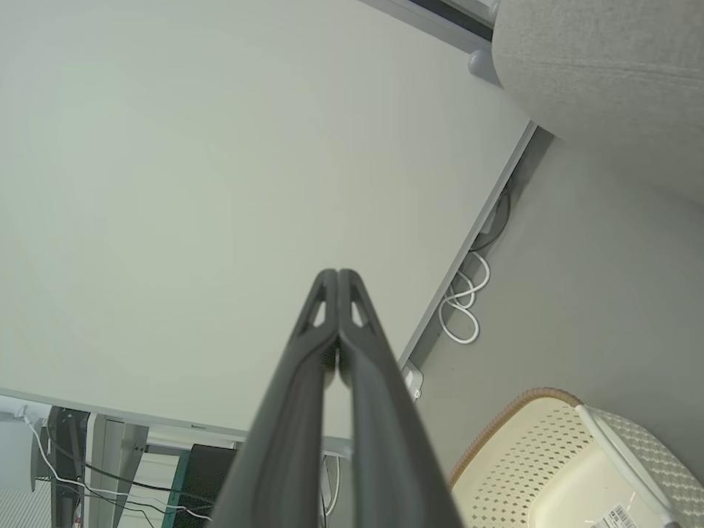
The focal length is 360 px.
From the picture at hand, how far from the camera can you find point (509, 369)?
659 millimetres

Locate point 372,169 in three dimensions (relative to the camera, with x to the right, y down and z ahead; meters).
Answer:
(0.035, -0.173, 0.656)

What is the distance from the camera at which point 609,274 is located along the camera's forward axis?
0.532 meters

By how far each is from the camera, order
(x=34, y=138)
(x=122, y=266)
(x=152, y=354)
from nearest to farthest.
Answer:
1. (x=34, y=138)
2. (x=122, y=266)
3. (x=152, y=354)

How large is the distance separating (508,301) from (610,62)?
0.549 metres

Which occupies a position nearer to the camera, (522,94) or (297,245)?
(522,94)

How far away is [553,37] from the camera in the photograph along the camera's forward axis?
0.862 ft

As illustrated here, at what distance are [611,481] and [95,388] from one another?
96.5 cm

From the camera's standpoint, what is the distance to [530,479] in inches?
20.35

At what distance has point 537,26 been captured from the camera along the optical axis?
0.280 meters

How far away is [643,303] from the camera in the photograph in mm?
477

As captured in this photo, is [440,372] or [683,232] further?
[440,372]

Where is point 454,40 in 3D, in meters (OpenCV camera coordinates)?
(0.167, -0.367, 0.584)

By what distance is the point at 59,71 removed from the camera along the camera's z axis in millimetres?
507

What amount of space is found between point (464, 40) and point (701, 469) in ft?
2.152

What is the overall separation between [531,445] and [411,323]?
38.3 cm

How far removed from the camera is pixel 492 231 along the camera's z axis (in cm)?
79.8

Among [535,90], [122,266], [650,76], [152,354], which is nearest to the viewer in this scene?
[650,76]

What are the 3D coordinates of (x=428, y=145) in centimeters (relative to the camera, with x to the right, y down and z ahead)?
(13.8, -21.5, 65.3)

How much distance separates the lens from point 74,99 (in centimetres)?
52.8

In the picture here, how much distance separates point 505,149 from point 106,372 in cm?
95.2

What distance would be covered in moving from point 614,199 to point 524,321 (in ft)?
0.811
